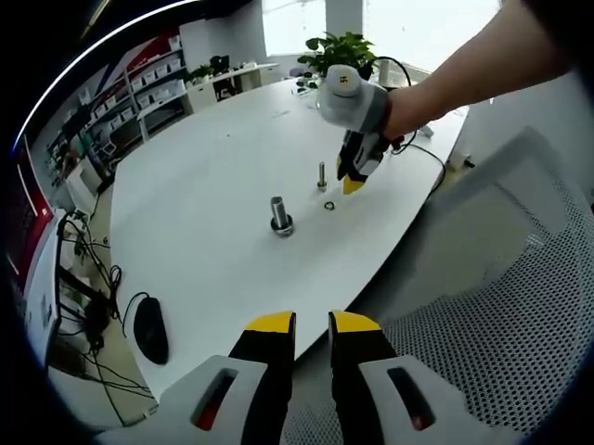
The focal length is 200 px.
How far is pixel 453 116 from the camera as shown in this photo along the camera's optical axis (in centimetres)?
75.8

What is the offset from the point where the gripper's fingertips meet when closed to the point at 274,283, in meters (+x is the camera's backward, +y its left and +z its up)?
(-0.141, 0.047, -0.032)

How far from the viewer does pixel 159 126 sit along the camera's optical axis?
131.63 inches

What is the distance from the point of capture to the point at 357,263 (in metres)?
0.278

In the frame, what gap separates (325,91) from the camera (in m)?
0.182

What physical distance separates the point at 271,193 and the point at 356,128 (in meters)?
0.219

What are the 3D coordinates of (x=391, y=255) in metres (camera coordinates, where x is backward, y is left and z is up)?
(-0.293, -0.130, -0.049)

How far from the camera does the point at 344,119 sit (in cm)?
19.9

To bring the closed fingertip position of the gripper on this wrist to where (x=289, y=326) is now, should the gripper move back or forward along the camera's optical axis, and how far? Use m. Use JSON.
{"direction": "back", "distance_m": 0.034}

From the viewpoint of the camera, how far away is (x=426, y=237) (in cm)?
30.0

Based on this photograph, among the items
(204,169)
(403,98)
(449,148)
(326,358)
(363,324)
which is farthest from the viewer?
(449,148)

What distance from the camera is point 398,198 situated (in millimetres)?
354

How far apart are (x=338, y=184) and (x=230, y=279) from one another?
26.6 cm

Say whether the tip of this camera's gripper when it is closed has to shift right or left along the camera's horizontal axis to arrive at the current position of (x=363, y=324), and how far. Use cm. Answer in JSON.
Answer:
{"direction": "right", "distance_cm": 3.1}

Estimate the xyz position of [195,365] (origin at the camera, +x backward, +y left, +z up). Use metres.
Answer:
(-0.186, 0.159, -0.196)

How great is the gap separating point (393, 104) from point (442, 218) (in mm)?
220

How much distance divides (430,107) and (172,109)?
5571 mm

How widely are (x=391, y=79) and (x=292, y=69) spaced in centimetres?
225.2

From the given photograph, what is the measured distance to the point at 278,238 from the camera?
12.24 inches

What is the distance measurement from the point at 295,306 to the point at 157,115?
5.571 metres

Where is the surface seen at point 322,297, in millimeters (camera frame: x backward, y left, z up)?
(-251, -17, -97)

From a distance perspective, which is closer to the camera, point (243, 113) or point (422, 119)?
point (422, 119)

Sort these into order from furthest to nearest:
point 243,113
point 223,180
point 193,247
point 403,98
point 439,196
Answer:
point 243,113 > point 223,180 > point 439,196 > point 193,247 > point 403,98

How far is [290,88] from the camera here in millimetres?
945

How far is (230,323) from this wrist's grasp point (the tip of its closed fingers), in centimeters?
17.1

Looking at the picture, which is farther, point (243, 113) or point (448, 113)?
point (448, 113)

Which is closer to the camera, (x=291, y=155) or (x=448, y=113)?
(x=291, y=155)
